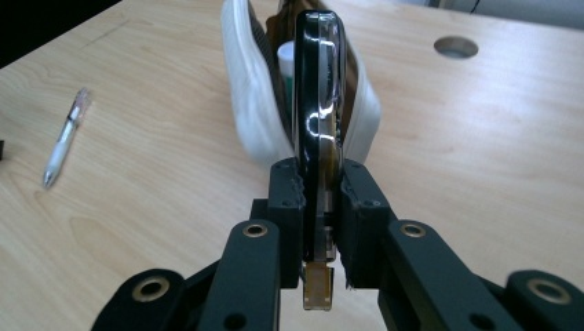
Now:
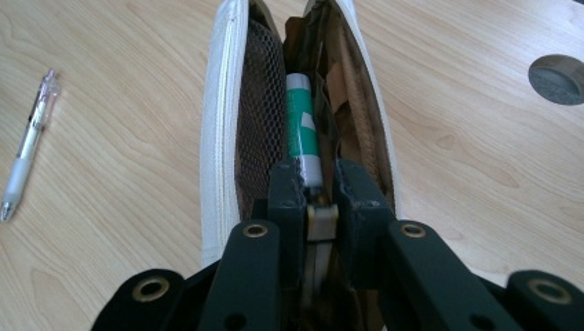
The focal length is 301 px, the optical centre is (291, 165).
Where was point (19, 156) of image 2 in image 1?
[59, 141]
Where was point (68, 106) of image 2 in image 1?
[97, 110]
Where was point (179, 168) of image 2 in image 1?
[195, 132]
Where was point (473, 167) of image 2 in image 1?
[412, 98]
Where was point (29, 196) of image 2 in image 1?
[66, 170]
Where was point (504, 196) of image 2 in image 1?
[438, 110]
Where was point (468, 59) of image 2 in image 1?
[394, 45]
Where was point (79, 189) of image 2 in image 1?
[110, 158]
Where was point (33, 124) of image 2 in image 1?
[71, 121]
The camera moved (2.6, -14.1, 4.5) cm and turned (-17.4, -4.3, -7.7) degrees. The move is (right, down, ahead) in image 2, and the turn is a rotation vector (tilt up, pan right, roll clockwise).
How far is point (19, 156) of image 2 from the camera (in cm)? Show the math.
Same point in image 1: (59, 141)
Lens distortion: small
Corrected for the turn = (59, 141) rotated by (17.4, 4.3, 7.7) degrees = (86, 16)
Disparity in y = 16 - 156 = -140 px
Pixels from centre = 16 - 165 = -149 px
Depth = (focal length * move down - pixels from centre * move ahead) / disparity = (301 * (-14.1) - (-149) * 4.5) / (-140) = (-4244.1 - (-670.5)) / (-140) = -3573.6 / (-140) = 25.5 cm
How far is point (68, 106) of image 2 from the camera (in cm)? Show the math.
Same point in image 1: (97, 110)
Lens distortion: small
Corrected for the turn = (97, 110) rotated by (17.4, 4.3, 7.7) degrees = (122, -15)
Disparity in y = -15 - 106 = -121 px
Pixels from centre = -15 - 165 = -180 px
Depth = (focal length * move down - pixels from centre * move ahead) / disparity = (301 * (-14.1) - (-180) * 4.5) / (-121) = (-4244.1 - (-810)) / (-121) = -3434.1 / (-121) = 28.4 cm
